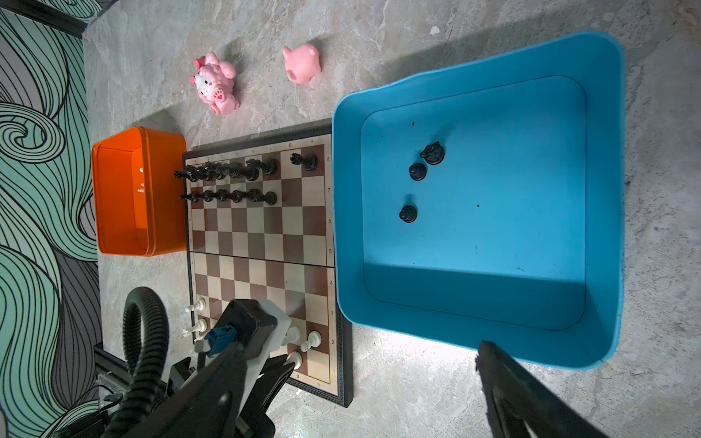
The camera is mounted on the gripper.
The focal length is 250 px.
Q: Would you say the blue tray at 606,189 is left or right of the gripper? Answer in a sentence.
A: Relative to my fingers, the blue tray at 606,189 is on my right.
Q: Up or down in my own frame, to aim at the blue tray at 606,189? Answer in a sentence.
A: Judging by the wrist camera, the tool tip reaches alignment with the blue tray at 606,189 by moving up.
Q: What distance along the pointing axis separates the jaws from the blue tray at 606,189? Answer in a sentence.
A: The fingertips would come level with the blue tray at 606,189 after a forward move of 74 millimeters.
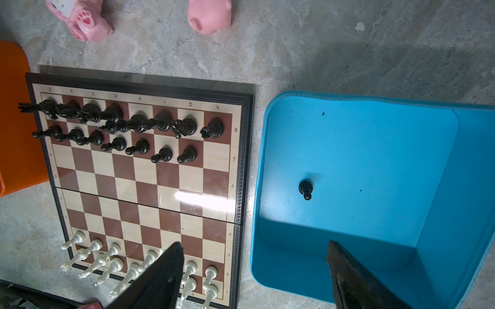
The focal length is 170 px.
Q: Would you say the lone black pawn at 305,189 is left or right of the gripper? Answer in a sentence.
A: Relative to my fingers, the lone black pawn at 305,189 is on my right.
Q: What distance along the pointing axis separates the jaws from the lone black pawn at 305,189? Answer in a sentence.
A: The fingertips would come level with the lone black pawn at 305,189 after a forward move of 92 millimeters.
